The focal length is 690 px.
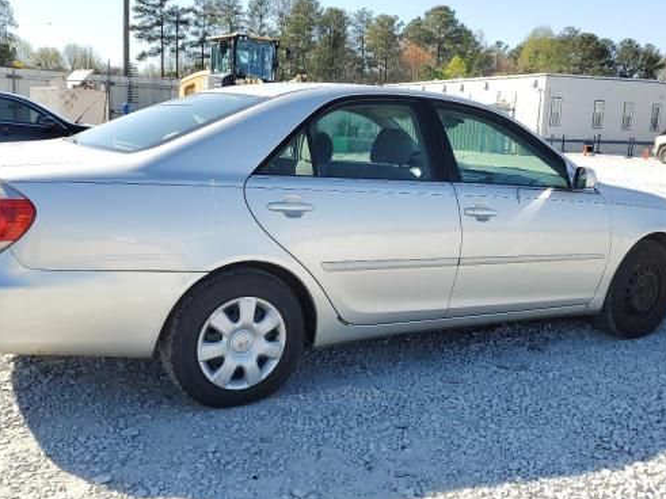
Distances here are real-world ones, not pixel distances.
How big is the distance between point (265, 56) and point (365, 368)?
2515cm

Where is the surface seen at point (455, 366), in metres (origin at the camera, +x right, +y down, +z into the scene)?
(0.72, 0.69, 4.09)

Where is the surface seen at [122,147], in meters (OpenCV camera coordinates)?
(-1.04, -0.51, 3.40)

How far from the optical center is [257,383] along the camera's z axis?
3.36 meters

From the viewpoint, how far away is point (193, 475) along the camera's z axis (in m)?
2.77

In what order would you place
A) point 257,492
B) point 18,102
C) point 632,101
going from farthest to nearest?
point 632,101, point 18,102, point 257,492

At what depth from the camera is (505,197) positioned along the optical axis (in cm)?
398

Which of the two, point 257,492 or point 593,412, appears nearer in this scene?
point 257,492

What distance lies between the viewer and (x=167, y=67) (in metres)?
67.3

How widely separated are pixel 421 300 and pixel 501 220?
26.0 inches

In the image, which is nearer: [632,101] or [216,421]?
[216,421]

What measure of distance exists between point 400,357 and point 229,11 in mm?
69150

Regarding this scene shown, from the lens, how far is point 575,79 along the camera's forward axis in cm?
3630

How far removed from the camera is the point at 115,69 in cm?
5272

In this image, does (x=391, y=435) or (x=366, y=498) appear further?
(x=391, y=435)

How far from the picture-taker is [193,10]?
217 ft

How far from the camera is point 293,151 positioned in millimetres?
3385

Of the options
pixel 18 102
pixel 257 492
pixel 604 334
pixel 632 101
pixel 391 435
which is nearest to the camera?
pixel 257 492

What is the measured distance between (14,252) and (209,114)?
1.19 m

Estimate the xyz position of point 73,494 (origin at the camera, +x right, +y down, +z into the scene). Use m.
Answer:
(-0.98, 0.92, 2.58)

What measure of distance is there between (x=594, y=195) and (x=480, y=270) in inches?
41.4

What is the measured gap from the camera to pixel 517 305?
4159 millimetres

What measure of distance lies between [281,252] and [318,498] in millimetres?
1128
